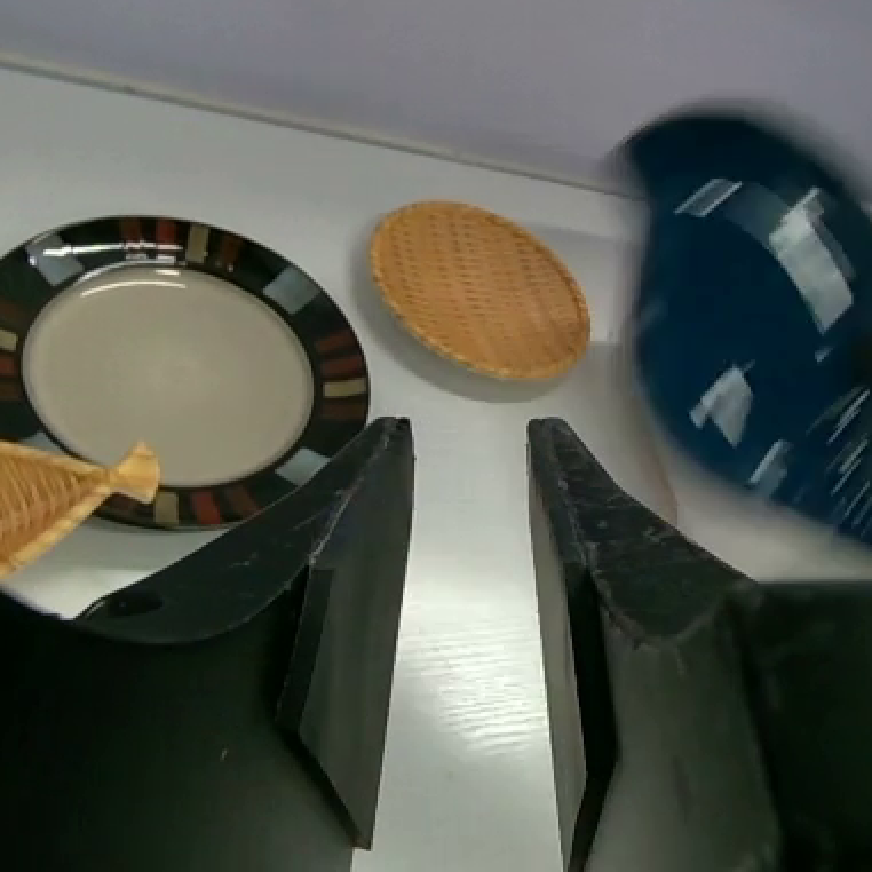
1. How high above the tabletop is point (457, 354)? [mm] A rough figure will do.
22
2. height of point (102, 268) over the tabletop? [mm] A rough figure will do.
15
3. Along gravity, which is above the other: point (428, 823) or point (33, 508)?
point (33, 508)
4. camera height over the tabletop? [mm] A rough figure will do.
421
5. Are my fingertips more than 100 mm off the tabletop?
yes
